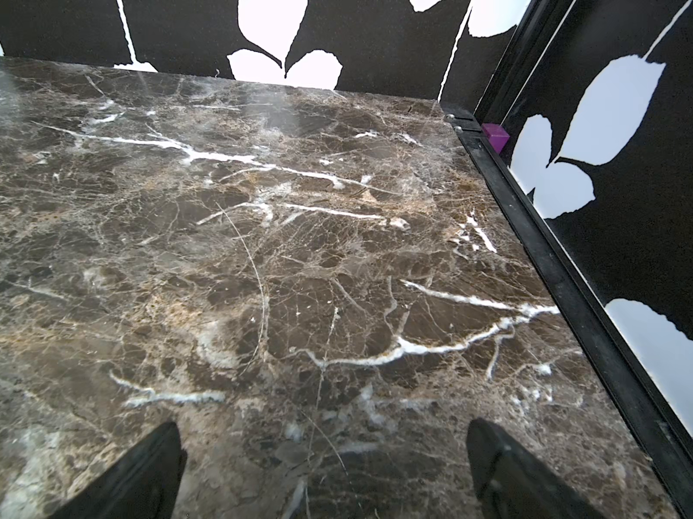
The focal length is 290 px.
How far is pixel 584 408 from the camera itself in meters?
0.181

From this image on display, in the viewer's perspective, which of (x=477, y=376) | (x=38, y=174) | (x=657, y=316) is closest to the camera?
(x=477, y=376)

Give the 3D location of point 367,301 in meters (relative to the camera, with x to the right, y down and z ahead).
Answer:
(0.013, 0.026, 0.194)

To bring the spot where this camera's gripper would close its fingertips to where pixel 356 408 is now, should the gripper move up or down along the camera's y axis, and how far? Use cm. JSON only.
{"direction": "down", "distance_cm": 2.1}

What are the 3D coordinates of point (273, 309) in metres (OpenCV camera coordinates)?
(-0.046, 0.029, 0.177)

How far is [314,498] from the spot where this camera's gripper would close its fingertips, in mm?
59

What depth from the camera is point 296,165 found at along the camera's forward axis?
10.34 inches

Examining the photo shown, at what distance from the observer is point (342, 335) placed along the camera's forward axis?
0.176 m

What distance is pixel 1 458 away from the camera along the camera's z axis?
0.111 m

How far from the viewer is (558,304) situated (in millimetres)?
230

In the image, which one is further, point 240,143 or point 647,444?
point 240,143

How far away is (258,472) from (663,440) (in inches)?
9.22

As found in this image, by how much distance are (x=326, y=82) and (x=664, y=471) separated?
42.1 centimetres

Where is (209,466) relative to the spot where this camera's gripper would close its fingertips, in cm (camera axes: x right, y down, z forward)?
(-5.6, 3.5, 3.2)

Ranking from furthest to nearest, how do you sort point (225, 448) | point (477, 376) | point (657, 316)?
point (657, 316) > point (477, 376) > point (225, 448)

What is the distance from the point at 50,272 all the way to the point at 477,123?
446 millimetres

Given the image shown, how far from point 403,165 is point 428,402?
0.208 m

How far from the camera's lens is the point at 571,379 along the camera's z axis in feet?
0.626

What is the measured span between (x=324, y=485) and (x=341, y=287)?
103 millimetres

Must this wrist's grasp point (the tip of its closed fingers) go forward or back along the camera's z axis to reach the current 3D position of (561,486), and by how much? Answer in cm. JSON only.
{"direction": "back", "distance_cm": 2.6}

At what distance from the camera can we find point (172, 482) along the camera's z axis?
8.1 cm

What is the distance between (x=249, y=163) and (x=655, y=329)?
14.31 inches

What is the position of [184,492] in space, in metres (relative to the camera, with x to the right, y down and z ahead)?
(-0.070, 0.094, 0.119)

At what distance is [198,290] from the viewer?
0.571ft

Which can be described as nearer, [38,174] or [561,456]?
[561,456]

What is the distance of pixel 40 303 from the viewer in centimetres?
15.0
